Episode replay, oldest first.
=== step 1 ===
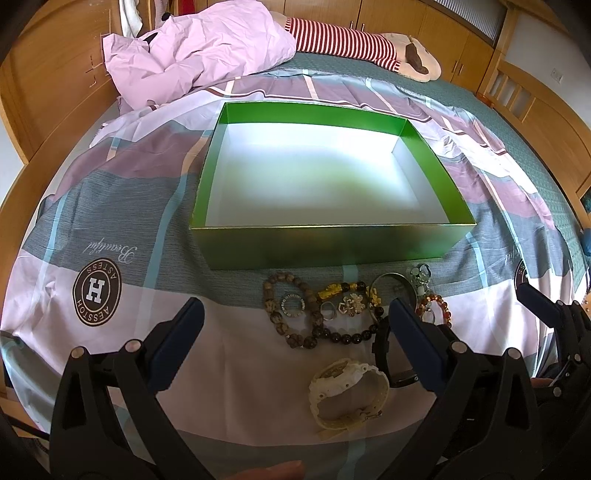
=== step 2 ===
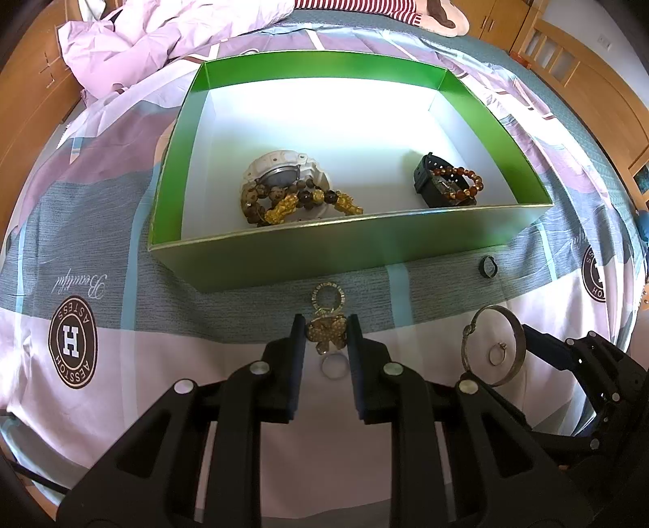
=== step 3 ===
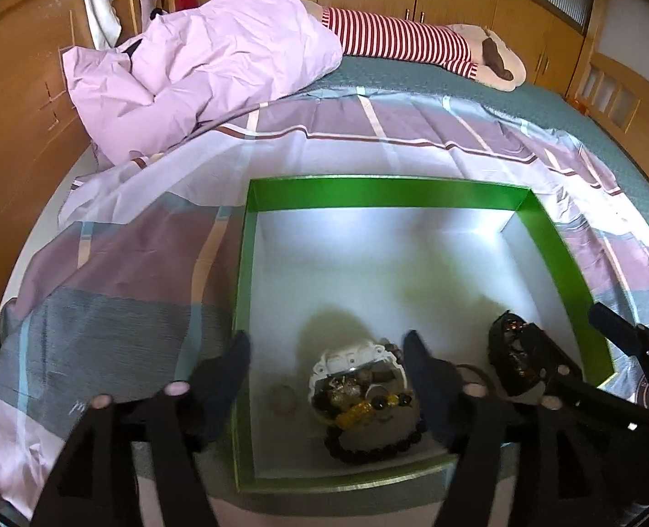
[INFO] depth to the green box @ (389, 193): 22 cm.
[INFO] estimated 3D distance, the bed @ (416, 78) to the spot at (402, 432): 78 cm.
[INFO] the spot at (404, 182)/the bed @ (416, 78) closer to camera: The spot at (404, 182).
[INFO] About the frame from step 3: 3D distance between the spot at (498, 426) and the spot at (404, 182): 20 cm.
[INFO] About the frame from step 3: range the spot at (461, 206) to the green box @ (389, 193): 8 cm.
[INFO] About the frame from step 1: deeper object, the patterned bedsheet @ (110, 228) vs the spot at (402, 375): The patterned bedsheet @ (110, 228).
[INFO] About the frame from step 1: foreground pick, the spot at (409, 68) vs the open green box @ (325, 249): The open green box @ (325, 249).
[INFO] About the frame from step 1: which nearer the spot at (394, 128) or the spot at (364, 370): The spot at (364, 370).
